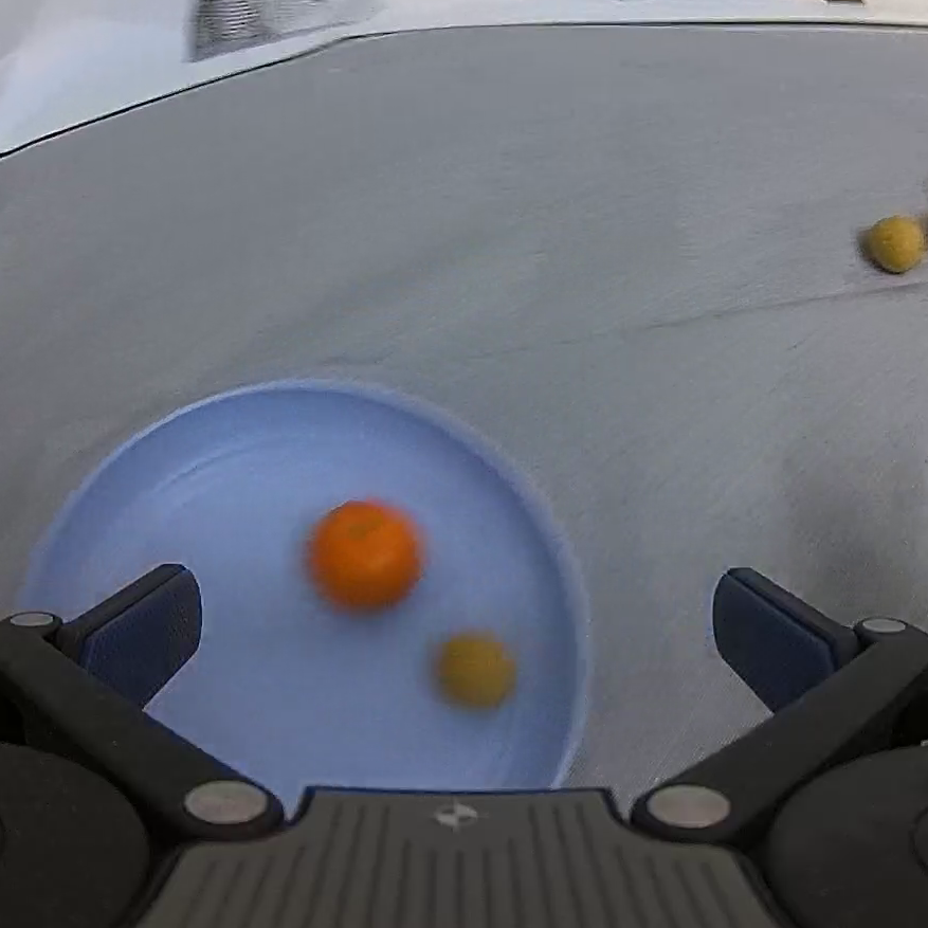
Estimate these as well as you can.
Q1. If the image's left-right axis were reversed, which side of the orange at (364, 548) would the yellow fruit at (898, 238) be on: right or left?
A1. left

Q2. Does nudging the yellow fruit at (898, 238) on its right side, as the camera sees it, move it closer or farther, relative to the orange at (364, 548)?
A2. closer

